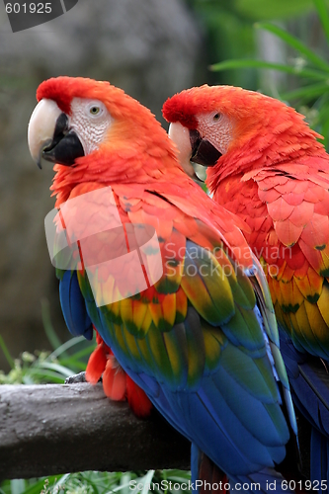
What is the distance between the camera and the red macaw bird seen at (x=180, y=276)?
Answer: 30.3 inches
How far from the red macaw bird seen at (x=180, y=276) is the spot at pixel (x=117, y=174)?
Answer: 5.7 inches
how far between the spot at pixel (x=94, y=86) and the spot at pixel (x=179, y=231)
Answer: 7.6 inches
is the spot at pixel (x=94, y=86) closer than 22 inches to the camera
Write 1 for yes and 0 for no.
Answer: 0
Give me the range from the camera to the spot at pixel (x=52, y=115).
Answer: 33.6 inches
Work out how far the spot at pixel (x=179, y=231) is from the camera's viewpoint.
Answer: 31.2 inches
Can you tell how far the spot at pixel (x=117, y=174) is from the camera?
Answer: 33.2 inches
